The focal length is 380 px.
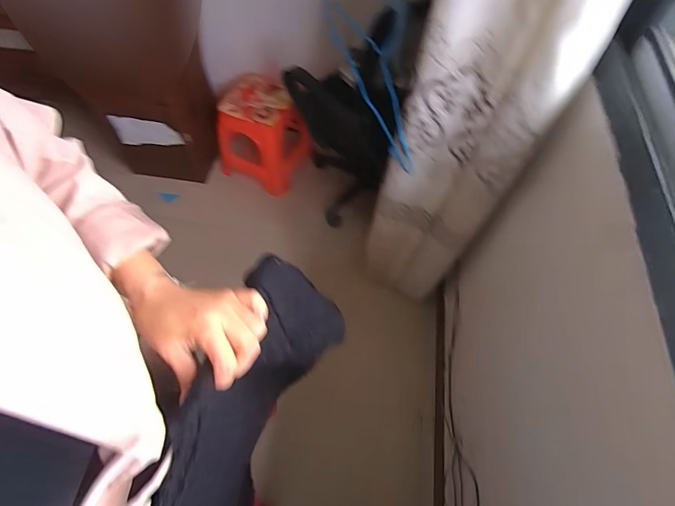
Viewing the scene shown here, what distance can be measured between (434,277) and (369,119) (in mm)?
546

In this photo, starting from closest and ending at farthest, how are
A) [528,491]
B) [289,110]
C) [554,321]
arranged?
[528,491] < [554,321] < [289,110]

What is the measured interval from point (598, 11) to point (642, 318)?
64.2 centimetres

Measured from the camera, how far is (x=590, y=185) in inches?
31.56

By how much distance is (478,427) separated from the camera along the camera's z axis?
3.162ft

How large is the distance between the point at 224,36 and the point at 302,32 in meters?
0.321

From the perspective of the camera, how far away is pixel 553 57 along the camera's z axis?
526 millimetres

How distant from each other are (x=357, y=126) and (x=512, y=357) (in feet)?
2.569

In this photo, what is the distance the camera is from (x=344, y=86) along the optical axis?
4.384 feet

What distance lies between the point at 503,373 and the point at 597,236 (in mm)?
406

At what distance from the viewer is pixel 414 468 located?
1128 mm

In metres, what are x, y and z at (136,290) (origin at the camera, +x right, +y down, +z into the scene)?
(-0.171, 0.032, 0.322)

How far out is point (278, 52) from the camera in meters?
1.392

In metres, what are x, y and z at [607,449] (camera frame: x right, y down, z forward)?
(0.570, 0.414, 0.797)

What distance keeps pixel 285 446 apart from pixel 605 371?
1.072m

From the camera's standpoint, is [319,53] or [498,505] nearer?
[498,505]

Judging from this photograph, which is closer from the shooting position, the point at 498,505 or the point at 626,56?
the point at 626,56

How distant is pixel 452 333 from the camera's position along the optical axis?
1.159 m

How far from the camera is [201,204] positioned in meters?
1.663

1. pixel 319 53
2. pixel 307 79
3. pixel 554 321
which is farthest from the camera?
pixel 319 53

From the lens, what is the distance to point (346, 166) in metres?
1.611

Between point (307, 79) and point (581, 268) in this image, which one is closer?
point (581, 268)

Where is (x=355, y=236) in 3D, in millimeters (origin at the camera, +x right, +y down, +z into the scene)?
(78, -71, 1618)
